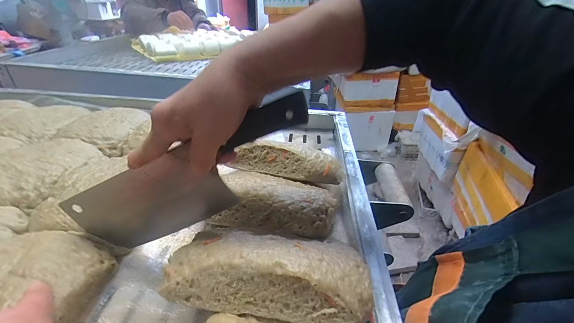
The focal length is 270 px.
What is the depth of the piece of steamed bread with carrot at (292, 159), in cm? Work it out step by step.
Endpoints: (226, 163), (342, 179)
True size ≈ 16.7 cm
Size in pixels = sqrt((342 - 226)^2 + (179 - 163)^2) = 117 px
Depth = focal length * true size / size in pixels = 270 * 16.7 / 117 = 38.5 cm
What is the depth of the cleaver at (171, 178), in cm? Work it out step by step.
Endpoints: (72, 219), (308, 108)
True size ≈ 27.0 cm
Size in pixels = sqrt((308 - 72)^2 + (219 - 108)^2) = 261 px
Depth = focal length * true size / size in pixels = 270 * 27.0 / 261 = 27.9 cm
